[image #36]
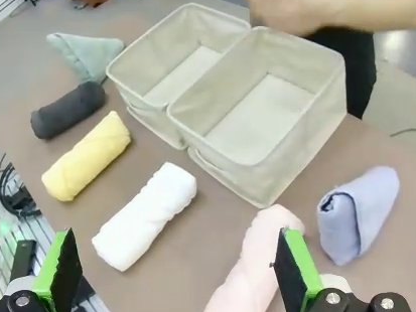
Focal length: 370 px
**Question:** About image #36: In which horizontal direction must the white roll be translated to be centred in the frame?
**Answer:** right

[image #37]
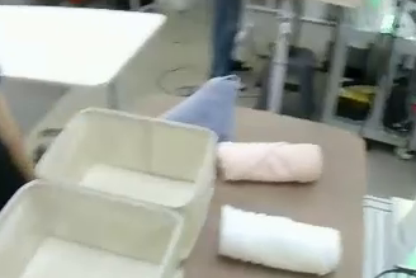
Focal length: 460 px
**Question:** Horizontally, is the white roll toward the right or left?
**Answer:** right

